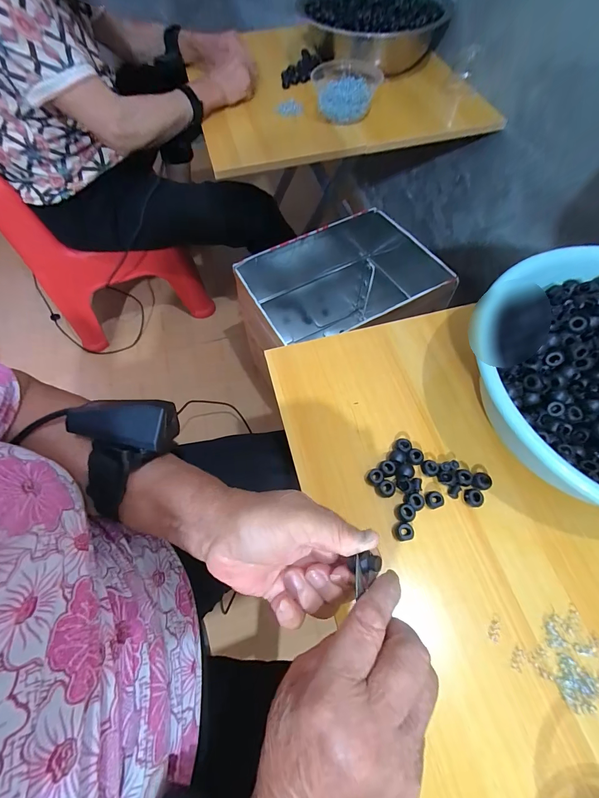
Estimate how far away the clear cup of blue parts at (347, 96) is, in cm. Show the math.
Opposite edges: (310, 79), (383, 79)
Physical size ≈ 15.2 cm
Size in pixels = 383 - 310 = 73 px
Focal length ≈ 340 px
Depth = focal length × physical size / size in pixels = 340 × 15.2 / 73 = 70.8 cm
